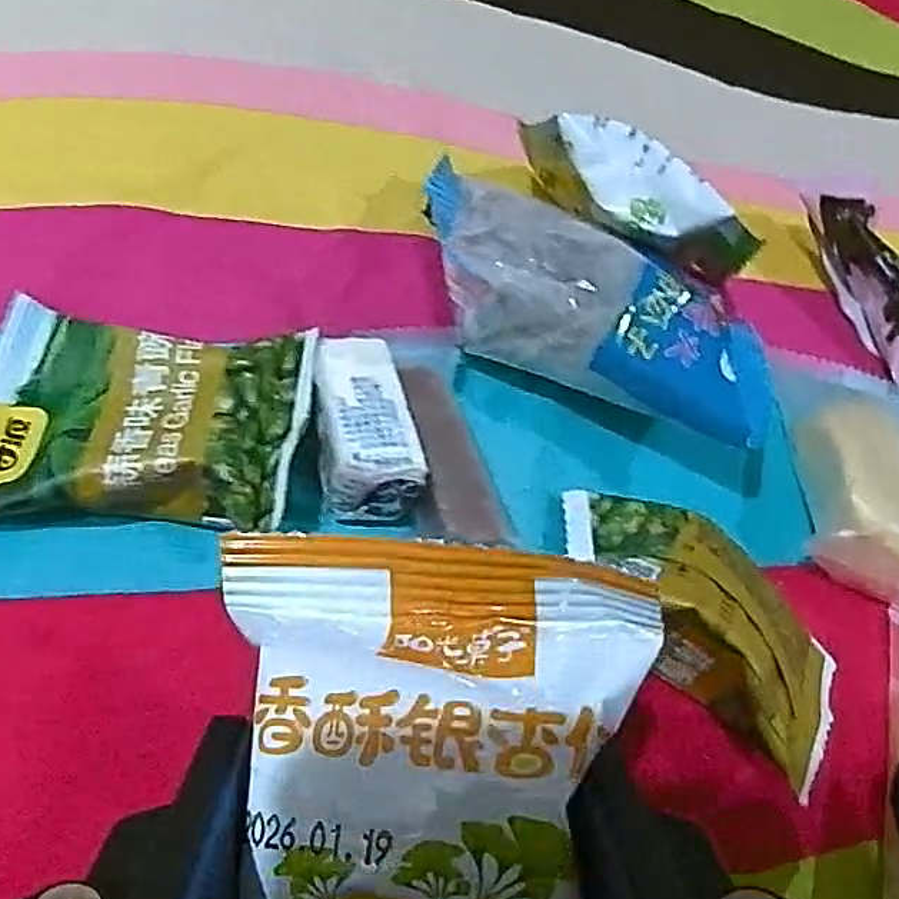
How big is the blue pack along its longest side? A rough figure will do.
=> 8cm
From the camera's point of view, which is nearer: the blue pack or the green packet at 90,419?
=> the green packet
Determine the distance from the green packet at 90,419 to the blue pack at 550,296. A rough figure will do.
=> 10cm
